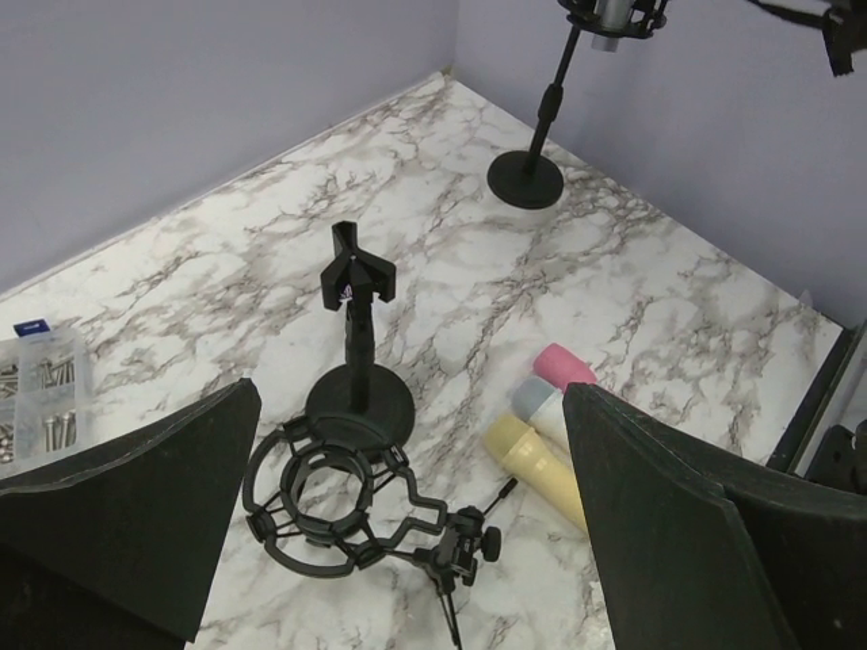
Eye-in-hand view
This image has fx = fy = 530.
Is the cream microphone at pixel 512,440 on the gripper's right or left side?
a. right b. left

a.

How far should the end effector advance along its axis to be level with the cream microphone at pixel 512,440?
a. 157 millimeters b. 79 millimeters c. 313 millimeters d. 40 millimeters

a.

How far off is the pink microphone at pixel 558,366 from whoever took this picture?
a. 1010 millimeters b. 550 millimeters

b.

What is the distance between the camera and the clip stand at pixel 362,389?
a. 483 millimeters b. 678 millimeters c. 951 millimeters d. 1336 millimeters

a.

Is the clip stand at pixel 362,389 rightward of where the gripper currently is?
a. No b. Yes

a.

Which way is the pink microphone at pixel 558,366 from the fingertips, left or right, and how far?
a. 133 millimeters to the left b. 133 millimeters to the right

b.

